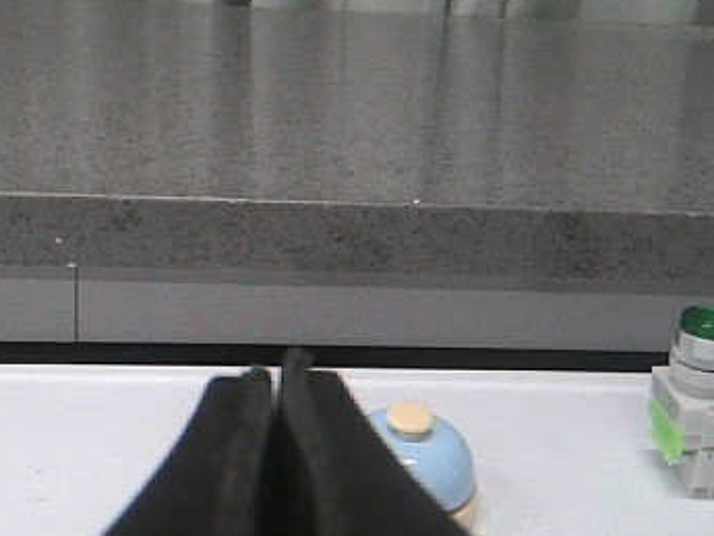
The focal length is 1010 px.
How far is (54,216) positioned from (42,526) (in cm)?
15.5

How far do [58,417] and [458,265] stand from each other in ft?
0.703

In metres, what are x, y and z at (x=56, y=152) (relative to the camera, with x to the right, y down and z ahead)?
(-0.168, -0.065, 0.556)

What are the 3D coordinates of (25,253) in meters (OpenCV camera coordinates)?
(-0.166, -0.007, 0.499)

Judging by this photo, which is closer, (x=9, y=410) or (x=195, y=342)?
(x=9, y=410)

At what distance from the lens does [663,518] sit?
460mm

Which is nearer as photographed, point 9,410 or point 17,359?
point 9,410

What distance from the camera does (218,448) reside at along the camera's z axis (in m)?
0.102

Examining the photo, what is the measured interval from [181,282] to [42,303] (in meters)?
0.074

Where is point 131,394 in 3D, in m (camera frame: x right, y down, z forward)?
(-0.114, 0.064, 0.511)

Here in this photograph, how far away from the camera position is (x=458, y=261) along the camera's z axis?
0.532 metres

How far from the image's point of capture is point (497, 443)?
501 millimetres

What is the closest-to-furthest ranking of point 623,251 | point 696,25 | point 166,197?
point 166,197 < point 623,251 < point 696,25

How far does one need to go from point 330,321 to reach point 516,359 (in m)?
0.107

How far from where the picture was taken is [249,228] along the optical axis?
20.05 inches

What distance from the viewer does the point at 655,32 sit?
111.0cm

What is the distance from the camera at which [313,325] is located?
1.816 feet

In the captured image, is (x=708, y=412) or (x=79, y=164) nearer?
(x=708, y=412)

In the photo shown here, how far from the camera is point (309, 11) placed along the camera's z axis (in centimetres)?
109.4

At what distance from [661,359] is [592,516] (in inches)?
6.00

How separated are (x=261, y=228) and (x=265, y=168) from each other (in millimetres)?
58

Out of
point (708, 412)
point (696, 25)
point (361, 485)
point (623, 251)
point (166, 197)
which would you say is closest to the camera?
point (361, 485)

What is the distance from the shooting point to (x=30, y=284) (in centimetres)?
52.0
